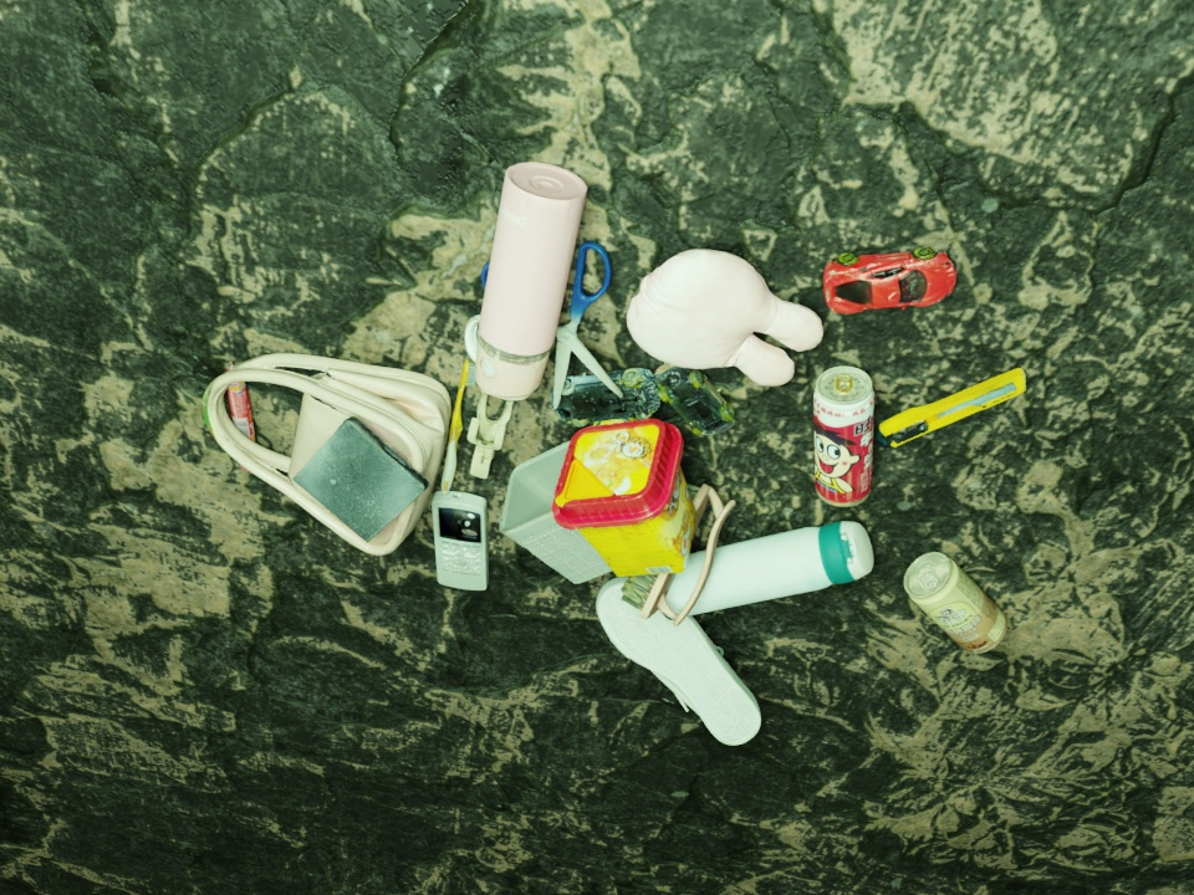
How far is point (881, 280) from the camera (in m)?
0.917
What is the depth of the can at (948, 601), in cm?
118.9
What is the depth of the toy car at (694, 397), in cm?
104.3
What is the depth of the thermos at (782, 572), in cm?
118.5
